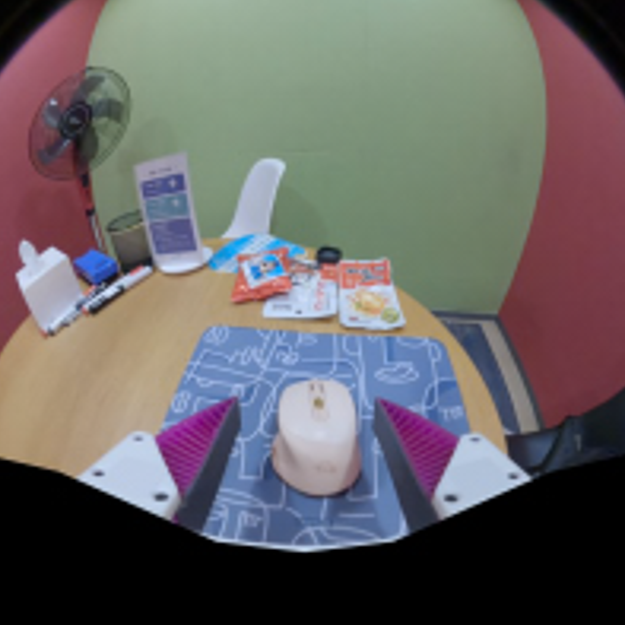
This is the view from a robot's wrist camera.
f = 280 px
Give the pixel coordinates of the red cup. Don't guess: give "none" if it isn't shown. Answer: none
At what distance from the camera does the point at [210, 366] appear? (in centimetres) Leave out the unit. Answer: 28.9
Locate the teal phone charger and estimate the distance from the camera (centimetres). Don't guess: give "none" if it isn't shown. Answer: none
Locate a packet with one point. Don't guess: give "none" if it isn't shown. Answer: [369, 296]
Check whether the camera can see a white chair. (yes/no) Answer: Yes
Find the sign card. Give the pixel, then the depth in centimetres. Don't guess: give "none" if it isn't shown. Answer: [166, 210], 38.3 cm
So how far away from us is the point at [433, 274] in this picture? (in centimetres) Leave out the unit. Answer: 133.1
